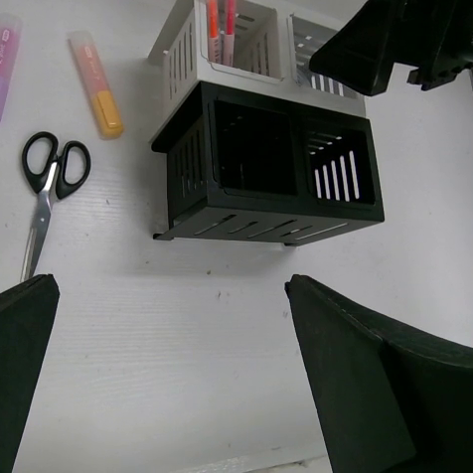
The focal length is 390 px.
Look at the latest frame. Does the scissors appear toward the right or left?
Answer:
left
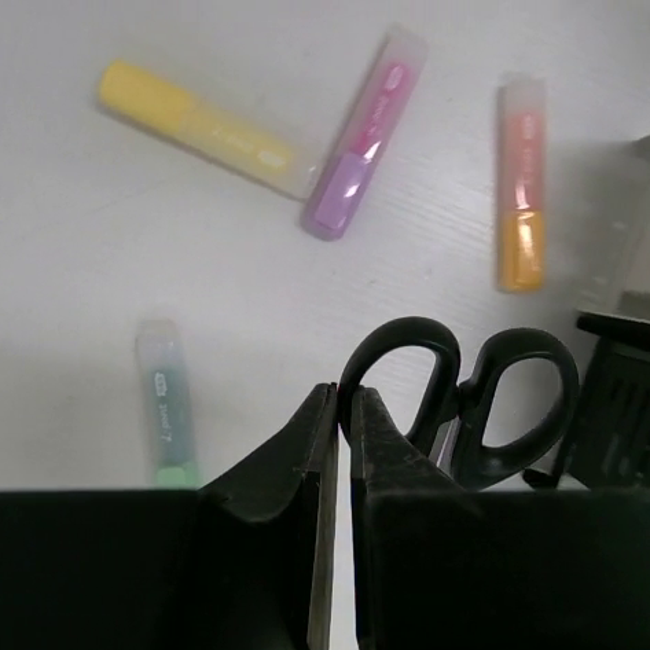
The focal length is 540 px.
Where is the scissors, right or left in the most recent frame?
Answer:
right
